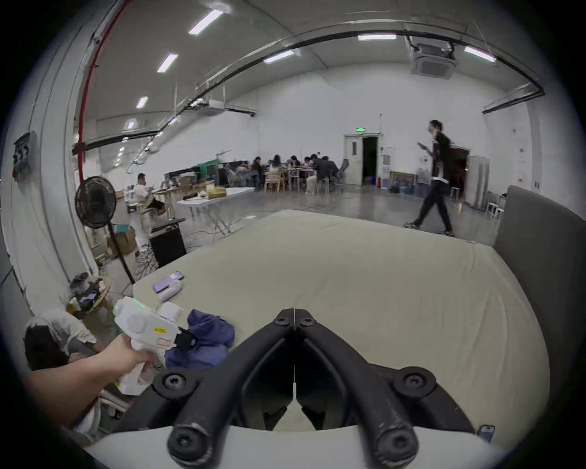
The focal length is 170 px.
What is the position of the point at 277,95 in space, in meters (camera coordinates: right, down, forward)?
(-0.758, -6.760, 6.630)

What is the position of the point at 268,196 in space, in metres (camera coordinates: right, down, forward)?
(-0.734, -1.144, 5.089)

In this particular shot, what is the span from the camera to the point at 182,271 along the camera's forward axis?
77.2cm

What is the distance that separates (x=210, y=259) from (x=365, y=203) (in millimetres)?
4085

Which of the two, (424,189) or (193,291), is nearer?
(193,291)

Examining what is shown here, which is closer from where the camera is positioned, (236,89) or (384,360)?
(384,360)

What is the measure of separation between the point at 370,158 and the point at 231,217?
5872 millimetres

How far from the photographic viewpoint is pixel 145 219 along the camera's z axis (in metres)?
3.19

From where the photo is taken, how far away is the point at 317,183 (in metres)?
4.91

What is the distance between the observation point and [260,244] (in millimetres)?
1025

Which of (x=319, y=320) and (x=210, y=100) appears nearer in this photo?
(x=319, y=320)

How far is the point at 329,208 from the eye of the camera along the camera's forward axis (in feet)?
12.24

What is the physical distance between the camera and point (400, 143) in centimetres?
509.0

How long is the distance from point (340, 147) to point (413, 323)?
23.783 ft

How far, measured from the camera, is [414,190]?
4841 millimetres

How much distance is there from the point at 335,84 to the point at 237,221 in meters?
6.89

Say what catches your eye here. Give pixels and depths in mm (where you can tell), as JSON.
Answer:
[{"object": "crumpled blue-purple shirt", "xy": [207, 339], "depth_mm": 390}, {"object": "grey headboard", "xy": [545, 252]}]

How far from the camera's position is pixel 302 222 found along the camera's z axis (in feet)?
4.41
